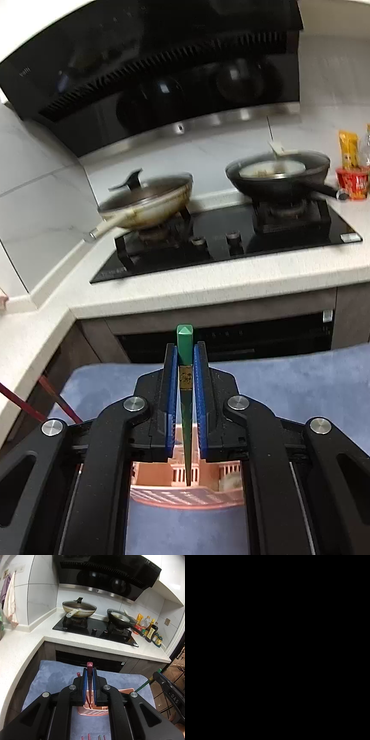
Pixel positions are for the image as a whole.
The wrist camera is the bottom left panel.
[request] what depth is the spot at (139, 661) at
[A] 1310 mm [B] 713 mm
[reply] B
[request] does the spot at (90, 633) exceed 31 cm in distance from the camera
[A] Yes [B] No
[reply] A
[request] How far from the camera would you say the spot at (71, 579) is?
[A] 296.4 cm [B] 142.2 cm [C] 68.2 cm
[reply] C
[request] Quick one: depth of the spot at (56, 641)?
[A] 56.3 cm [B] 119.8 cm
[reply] A
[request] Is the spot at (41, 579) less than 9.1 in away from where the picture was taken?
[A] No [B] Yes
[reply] A
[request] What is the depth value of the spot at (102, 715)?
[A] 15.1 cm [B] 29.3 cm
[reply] B
